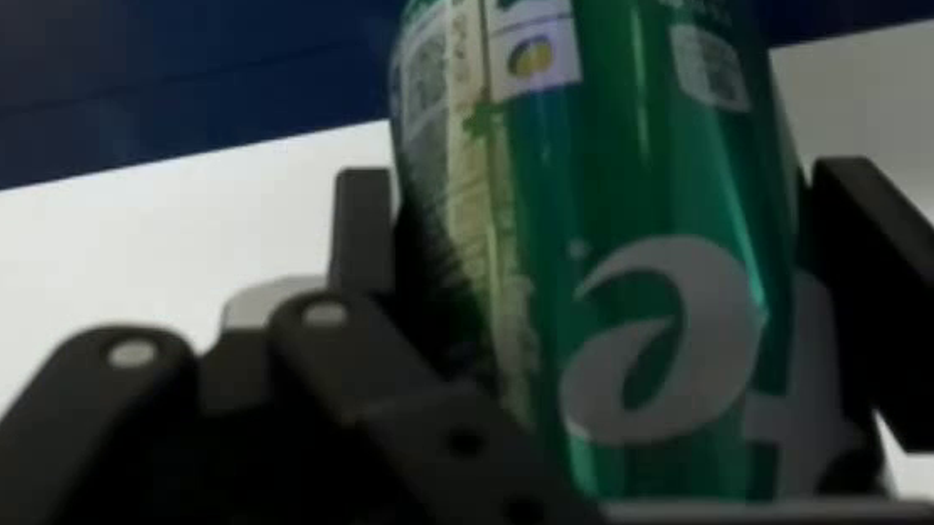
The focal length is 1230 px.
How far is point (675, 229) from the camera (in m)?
0.138
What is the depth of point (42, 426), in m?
0.105
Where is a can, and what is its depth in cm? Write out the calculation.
Location: (589, 127)
Edges: (423, 283), (799, 179)
Span in pixels = sqrt((799 - 423)^2 + (283 - 179)^2) = 390 px
Actual span: about 4.8 cm
Distance = focal length * actual span / span in pixels = 1230 * 4.8 / 390 = 15.1 cm
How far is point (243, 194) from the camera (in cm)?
25.7
